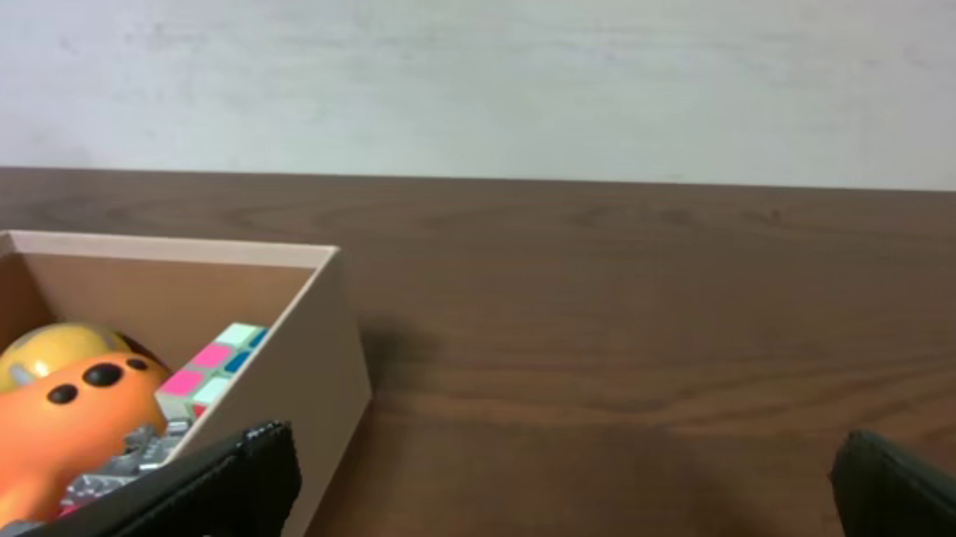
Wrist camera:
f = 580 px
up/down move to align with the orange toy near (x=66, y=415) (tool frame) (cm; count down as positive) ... 8.8
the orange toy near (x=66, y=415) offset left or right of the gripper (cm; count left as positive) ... 21.0
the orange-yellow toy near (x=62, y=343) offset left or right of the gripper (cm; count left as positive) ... 25.7
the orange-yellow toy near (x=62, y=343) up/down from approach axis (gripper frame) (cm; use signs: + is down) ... 8.8
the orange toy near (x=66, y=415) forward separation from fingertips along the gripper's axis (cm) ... 11.9
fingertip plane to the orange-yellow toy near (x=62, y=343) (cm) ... 17.5
